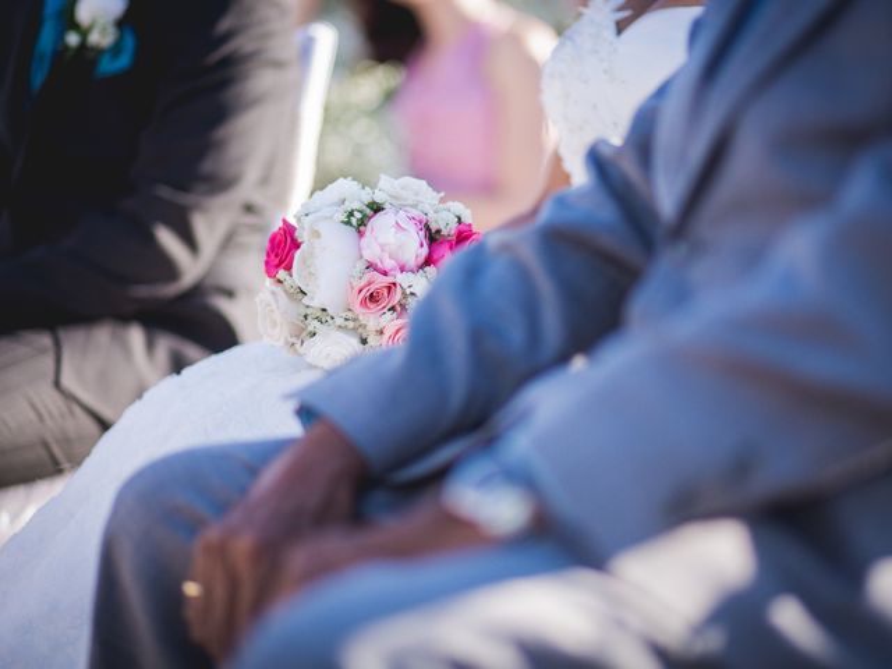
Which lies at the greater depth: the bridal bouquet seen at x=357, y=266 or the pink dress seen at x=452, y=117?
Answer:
the pink dress
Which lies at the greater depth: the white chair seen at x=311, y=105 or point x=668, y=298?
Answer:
the white chair seen at x=311, y=105
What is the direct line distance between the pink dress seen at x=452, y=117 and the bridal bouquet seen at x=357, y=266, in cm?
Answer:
198.4 cm
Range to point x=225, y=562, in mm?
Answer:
1206 mm
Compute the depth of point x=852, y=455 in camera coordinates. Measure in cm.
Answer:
112.7 cm
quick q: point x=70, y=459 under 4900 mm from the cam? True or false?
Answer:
true
